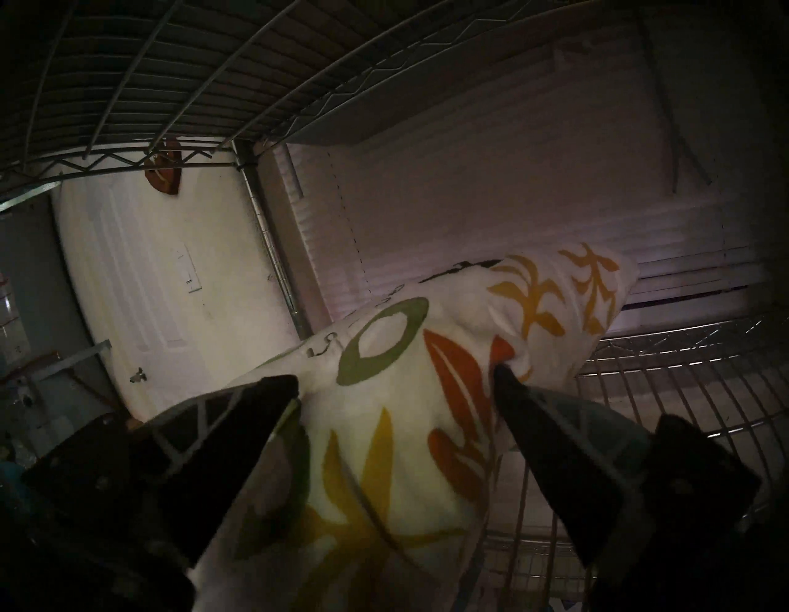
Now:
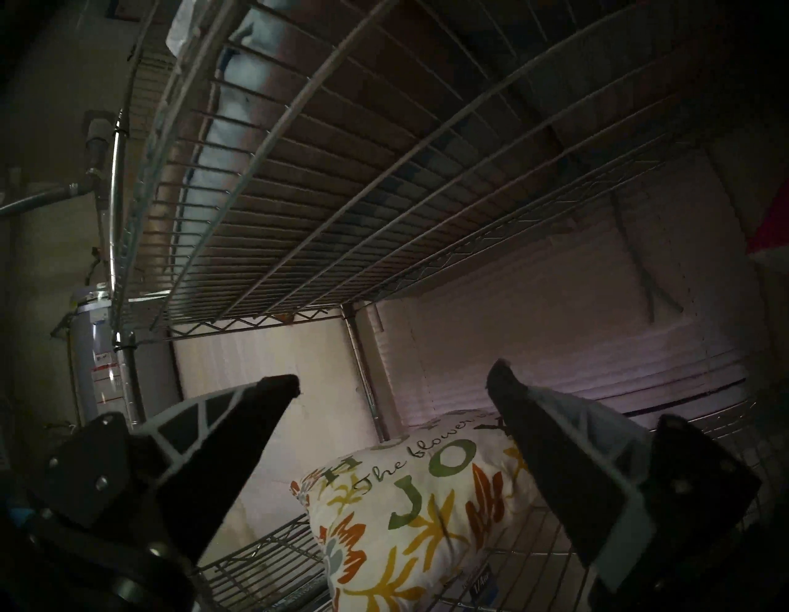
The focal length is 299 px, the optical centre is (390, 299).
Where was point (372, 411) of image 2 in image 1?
[288, 305]
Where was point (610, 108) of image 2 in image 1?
out of view
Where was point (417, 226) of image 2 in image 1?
out of view
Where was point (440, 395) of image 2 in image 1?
[381, 283]
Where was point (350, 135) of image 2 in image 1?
out of view
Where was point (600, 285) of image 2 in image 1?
[618, 133]
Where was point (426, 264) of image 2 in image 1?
[373, 58]
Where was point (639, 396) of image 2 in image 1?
[641, 287]
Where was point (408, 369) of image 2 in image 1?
[338, 250]
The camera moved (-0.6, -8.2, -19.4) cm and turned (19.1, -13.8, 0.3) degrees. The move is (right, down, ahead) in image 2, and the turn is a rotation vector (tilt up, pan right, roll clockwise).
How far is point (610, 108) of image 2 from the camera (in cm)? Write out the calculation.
Same point in image 1: out of view, so can't triangulate
Depth ≈ 22.1 cm
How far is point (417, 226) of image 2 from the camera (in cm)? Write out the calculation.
Same point in image 1: out of view, so can't triangulate
Depth ≈ 36.0 cm
